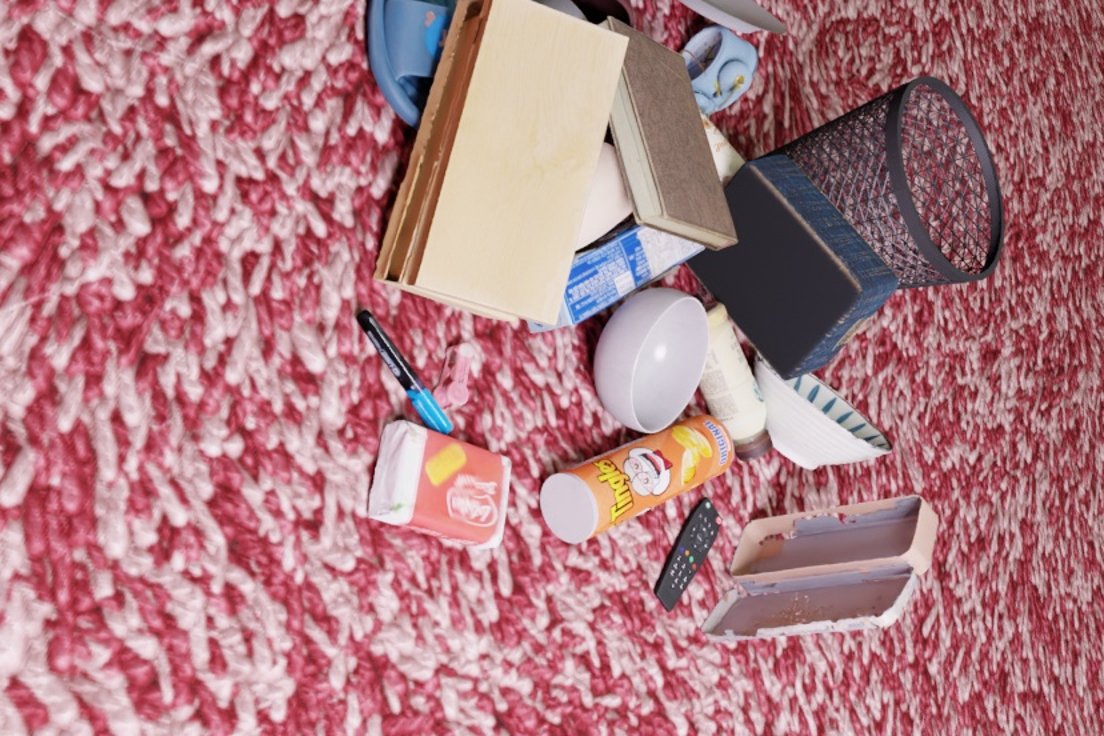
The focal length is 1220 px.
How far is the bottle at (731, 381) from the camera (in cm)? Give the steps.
Endpoints: (707, 311), (765, 454)
Physical size ≈ 15.8 cm
Size in pixels = √((765 - 707)² + (454 - 311)²) = 154 px
Depth = focal length · physical size / size in pixels = 1220 · 15.8 / 154 = 125.2 cm
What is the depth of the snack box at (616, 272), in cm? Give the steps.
Endpoints: (530, 331), (690, 240)
Physical size ≈ 17.4 cm
Size in pixels = √((690 - 530)² + (331 - 240)²) = 184 px
Depth = focal length · physical size / size in pixels = 1220 · 17.4 / 184 = 115.4 cm
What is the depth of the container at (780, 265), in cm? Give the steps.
Endpoints: (726, 185), (853, 328)
Physical size ≈ 19.3 cm
Size in pixels = √((853 - 726)² + (328 - 185)²) = 191 px
Depth = focal length · physical size / size in pixels = 1220 · 19.3 / 191 = 123.3 cm
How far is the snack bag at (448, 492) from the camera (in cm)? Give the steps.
Endpoints: (374, 468), (507, 507)
Physical size ≈ 11.0 cm
Size in pixels = √((507 - 374)² + (507 - 468)²) = 139 px
Depth = focal length · physical size / size in pixels = 1220 · 11.0 / 139 = 96.5 cm
